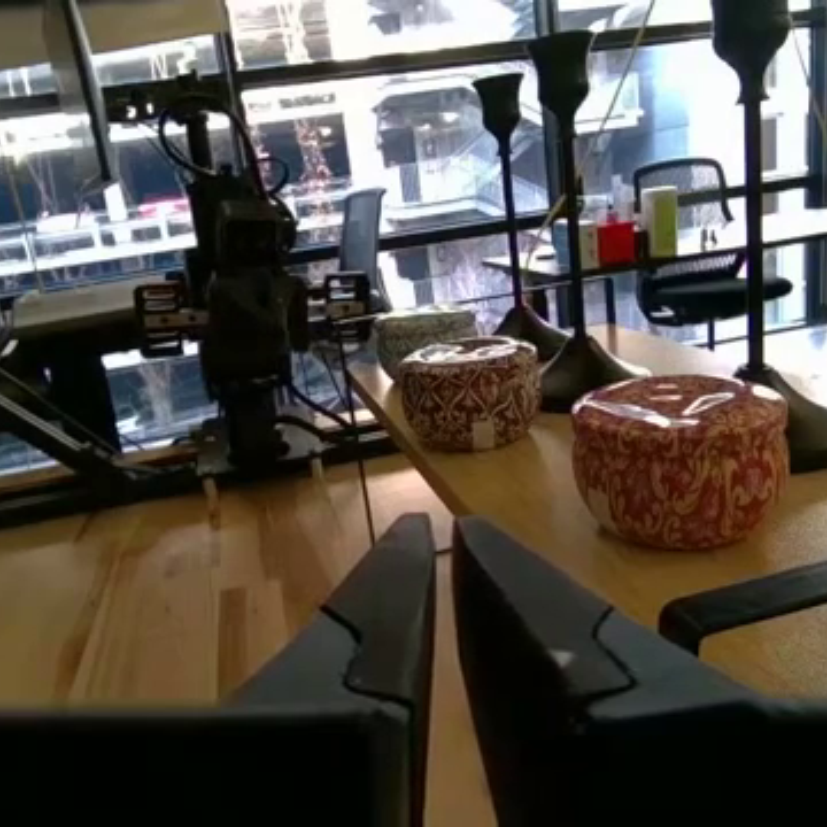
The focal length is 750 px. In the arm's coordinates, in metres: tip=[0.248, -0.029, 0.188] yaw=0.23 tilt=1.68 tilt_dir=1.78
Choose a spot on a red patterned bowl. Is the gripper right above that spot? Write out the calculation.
Red patterned bowl: pixel (681, 460)
Going straight down, the gripper lands: below the picture
Gap right in the picture ≈ 0.070 m
Gap up in the picture ≈ 0.099 m
Picture right, in the arm's axes = (cos(yaw), sin(yaw)) = (cos(0.23), sin(0.23)) = (0.974, 0.228)
Picture up, in the arm's axes = (-sin(yaw), cos(yaw)) = (-0.228, 0.974)
Move = gap right * picture right + gap up * picture up = 0.070 * (0.974, 0.228) + 0.099 * (-0.228, 0.974) = (0.046, 0.112) m
New position = tip + move = (0.248, -0.029) + (0.046, 0.112) = (0.294, 0.083) m
Length of the move = sqrt(0.046^2 + 0.112^2) = 0.121 m
Lined up (within 0.02 m)? 0.121 >= 0.02, so no
